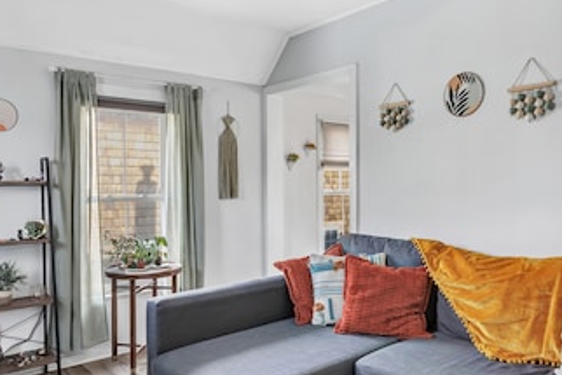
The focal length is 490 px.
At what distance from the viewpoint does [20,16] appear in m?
3.12

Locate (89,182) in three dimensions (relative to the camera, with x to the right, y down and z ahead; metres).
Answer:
(-1.36, -0.03, 3.52)

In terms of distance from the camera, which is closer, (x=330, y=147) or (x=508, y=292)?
(x=508, y=292)

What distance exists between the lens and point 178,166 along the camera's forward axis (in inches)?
154

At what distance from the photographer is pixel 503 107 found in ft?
9.03

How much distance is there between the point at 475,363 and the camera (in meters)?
2.18

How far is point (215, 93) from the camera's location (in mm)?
4174

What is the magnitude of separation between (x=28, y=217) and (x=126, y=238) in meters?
0.65

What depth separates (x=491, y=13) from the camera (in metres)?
2.80

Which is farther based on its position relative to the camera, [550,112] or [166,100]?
[166,100]

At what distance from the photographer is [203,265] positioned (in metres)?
4.00

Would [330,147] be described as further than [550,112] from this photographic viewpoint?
Yes

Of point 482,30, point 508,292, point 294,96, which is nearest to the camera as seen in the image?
point 508,292

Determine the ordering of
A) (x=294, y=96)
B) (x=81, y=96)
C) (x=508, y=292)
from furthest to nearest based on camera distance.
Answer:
(x=294, y=96)
(x=81, y=96)
(x=508, y=292)

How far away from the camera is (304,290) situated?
2.90 m

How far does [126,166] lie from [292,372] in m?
2.26

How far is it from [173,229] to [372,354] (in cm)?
211

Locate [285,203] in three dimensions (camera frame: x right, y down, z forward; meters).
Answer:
(0.04, 0.17, 5.02)

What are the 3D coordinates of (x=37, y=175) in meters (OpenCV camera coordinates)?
(-1.63, -0.08, 3.32)

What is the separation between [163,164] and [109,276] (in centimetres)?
100

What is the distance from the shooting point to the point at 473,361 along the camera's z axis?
7.22 ft

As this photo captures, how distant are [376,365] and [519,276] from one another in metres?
0.85

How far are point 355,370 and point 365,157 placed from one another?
64.1 inches
